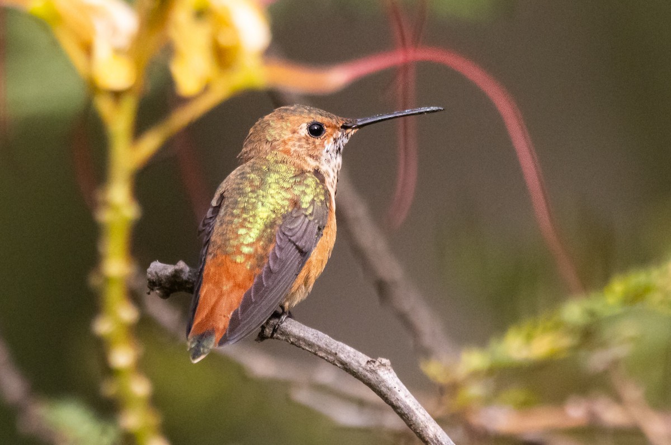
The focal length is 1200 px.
Planning a pinch grasp: is the hummingbird narrower than the 0.053 meters finger gap? (Y/N)

Y

So how far away from us is the red curved stem at 509,121 in this picture (m)? Answer in a sentence.

The camera depth at the red curved stem at 509,121 is 0.208 meters.

How far into the scene is the hummingbird, counting from the camera (m)? Answer in a sentence.

The camera sees the hummingbird at a depth of 0.229 meters.

